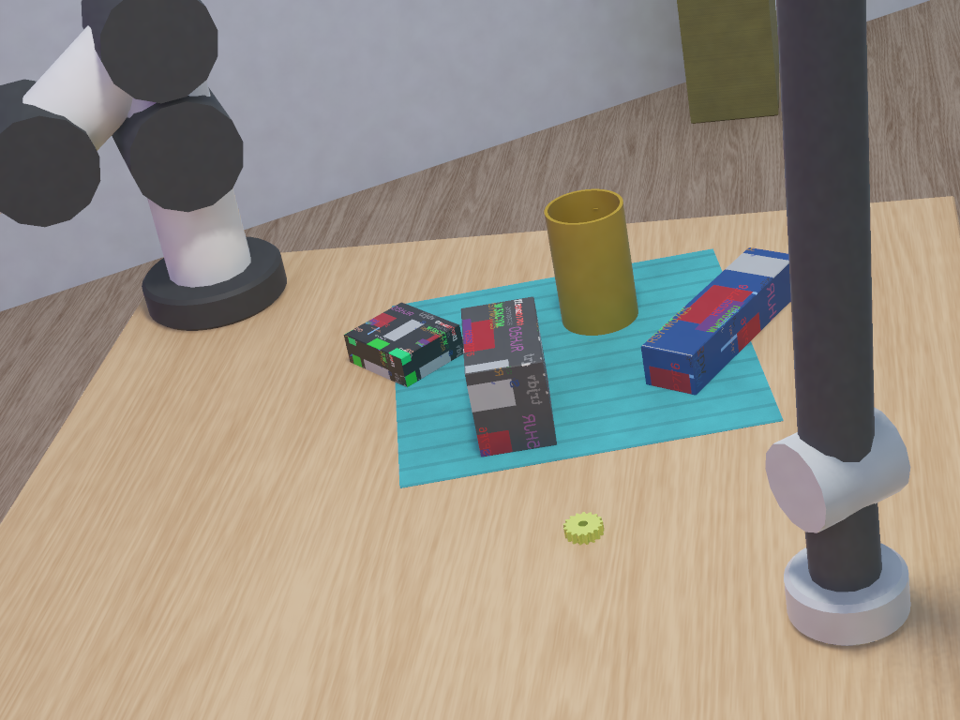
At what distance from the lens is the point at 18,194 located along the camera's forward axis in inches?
65.52

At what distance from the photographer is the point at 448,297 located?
1.730m

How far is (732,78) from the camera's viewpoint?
405.7 centimetres

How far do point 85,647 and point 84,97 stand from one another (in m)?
0.562

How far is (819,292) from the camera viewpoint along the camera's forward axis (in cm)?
107.1

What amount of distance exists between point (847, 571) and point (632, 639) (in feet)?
0.521

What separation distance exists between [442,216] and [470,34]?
45.7 cm

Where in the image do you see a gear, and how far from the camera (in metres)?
[583,528], 1.348 metres

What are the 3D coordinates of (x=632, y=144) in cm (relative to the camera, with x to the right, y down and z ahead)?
(35.0, -49.4, 408.6)

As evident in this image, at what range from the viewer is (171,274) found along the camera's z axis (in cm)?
177.9

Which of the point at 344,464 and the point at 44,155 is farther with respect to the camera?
the point at 44,155

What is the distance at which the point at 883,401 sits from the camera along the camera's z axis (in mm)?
1445

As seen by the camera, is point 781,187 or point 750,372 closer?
point 750,372

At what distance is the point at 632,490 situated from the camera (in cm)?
139.5

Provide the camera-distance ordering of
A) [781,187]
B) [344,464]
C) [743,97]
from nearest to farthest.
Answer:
1. [344,464]
2. [781,187]
3. [743,97]

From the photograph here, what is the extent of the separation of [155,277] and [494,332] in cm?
46.6

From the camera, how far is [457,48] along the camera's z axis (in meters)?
4.072

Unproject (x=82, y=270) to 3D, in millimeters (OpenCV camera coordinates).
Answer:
(-875, -197, 3916)
